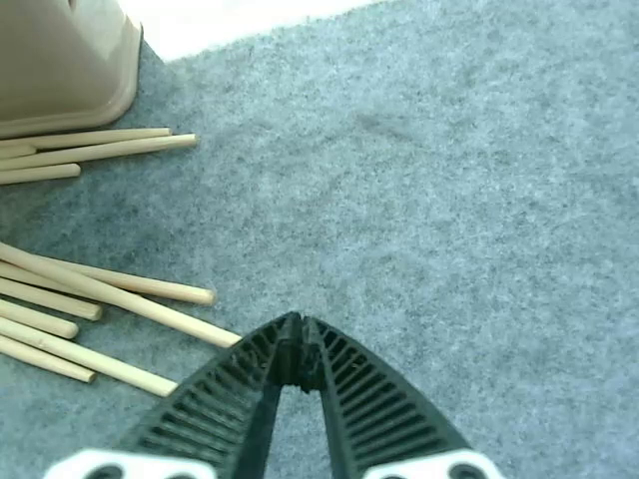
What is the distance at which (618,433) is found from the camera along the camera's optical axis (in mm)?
143

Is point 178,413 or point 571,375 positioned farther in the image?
point 571,375

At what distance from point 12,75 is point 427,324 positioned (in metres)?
0.185

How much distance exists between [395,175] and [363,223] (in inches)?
0.99

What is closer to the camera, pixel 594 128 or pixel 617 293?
pixel 617 293

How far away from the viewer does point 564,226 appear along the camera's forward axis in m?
0.170

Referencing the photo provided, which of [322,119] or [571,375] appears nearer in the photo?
[571,375]

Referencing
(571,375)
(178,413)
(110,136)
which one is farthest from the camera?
(110,136)

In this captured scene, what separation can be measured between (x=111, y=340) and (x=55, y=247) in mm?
48

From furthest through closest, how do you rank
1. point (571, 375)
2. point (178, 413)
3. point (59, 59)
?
point (59, 59), point (571, 375), point (178, 413)

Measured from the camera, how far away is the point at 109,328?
0.549ft

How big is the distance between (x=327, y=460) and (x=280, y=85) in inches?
6.10

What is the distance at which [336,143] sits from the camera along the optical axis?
191 mm

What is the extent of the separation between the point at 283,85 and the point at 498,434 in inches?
6.46

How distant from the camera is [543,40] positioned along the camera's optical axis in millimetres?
204

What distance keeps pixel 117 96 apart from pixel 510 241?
0.178 meters

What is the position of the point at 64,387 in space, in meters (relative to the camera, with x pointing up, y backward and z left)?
(-0.053, -0.160, 0.095)

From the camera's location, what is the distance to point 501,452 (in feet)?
0.471

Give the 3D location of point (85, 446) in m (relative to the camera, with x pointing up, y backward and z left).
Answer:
(-0.070, -0.153, 0.083)

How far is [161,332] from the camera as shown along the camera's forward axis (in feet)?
0.543

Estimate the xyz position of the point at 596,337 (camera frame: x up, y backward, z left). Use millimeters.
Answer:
(-33, -155, -91)

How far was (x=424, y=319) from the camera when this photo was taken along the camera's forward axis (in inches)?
6.33

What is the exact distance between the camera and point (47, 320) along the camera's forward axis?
0.167m
